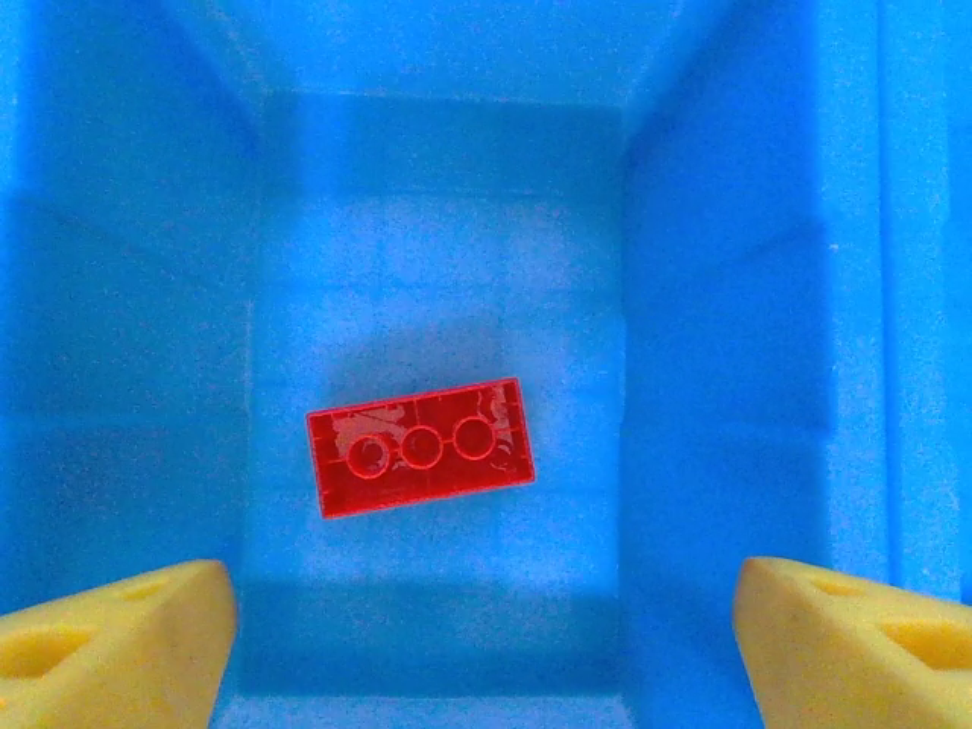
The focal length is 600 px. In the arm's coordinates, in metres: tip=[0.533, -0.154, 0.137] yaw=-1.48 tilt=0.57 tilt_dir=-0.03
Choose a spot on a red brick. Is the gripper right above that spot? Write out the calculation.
Red brick: pixel (421, 447)
Going straight down, the gripper lands at: (454, 508)
Error right in the image ≈ -0.011 m
Error up in the image ≈ 0.021 m
Image right, in the arm's axes = (cos(yaw), sin(yaw)) = (cos(-1.48), sin(-1.48)) = (0.091, -0.996)
Image up, in the arm's axes = (-sin(yaw), cos(yaw)) = (0.996, 0.091)
Move = error right * image right + error up * image up = -0.011 * (0.091, -0.996) + 0.021 * (0.996, 0.091) = (0.020, 0.013) m
Goal = tip + move = (0.533, -0.154) + (0.020, 0.013) = (0.553, -0.141) m
Length of the move = sqrt(0.020^2 + 0.013^2) = 0.024 m
Lined up (within 0.02 m)? 0.024 >= 0.02, so no
